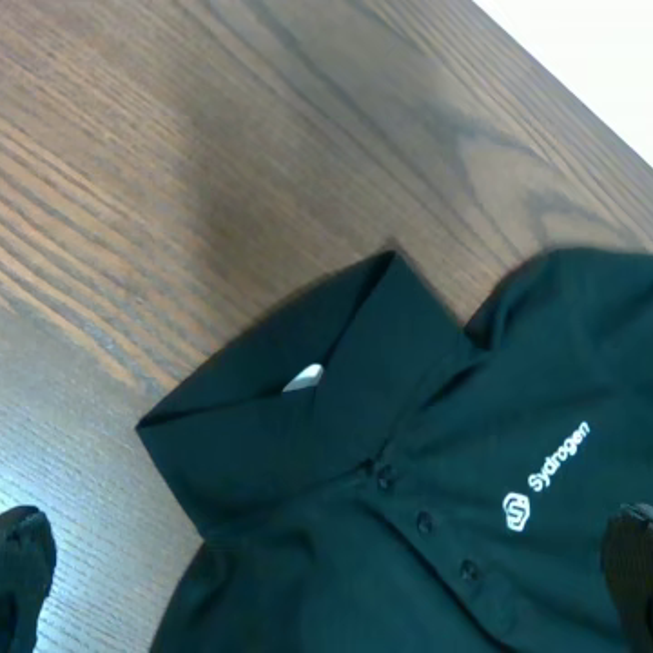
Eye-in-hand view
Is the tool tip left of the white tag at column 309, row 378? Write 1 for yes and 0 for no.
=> 0
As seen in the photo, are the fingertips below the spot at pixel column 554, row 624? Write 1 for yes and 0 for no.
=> 0.
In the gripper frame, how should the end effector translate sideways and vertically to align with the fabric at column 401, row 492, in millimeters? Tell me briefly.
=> The gripper should go 43 mm right and 176 mm down.
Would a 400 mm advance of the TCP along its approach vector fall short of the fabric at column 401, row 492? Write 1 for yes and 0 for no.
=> 0
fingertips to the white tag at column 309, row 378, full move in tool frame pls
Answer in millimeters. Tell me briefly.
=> You'd move 13 mm left, 109 mm down and 231 mm forward.
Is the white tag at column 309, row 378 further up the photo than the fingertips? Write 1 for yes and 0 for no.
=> 1.
